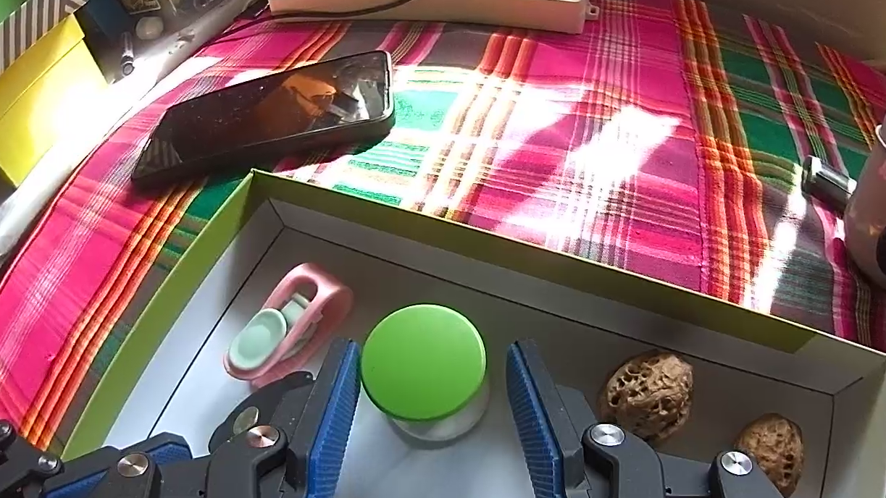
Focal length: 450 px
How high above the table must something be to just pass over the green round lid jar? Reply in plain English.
The top of the green round lid jar is 3.1 cm above the table.

